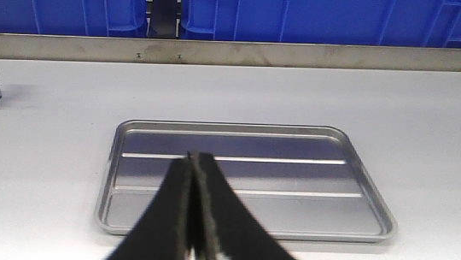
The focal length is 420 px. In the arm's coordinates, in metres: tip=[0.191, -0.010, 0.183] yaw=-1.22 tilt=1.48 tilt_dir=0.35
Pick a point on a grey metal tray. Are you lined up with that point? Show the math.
Grey metal tray: pixel (300, 178)
Where the gripper would land, going straight down: below the image
Gap right in the image ≈ 0.100 m
Gap up in the image ≈ 0.217 m
Image right, in the arm's axes = (cos(yaw), sin(yaw)) = (cos(-1.22), sin(-1.22)) = (0.344, -0.939)
Image up, in the arm's axes = (-sin(yaw), cos(yaw)) = (0.939, 0.344)
Move = gap right × image right + gap up × image up = 0.100 × (0.344, -0.939) + 0.217 × (0.939, 0.344) = (0.238, -0.019) m
New position = tip + move = (0.191, -0.010) + (0.238, -0.019) = (0.429, -0.029) m
Length of the move = √(0.238² + (-0.019)²) = 0.239 m
Lined up (within 0.02 m)? 0.239 ≥ 0.02, so no
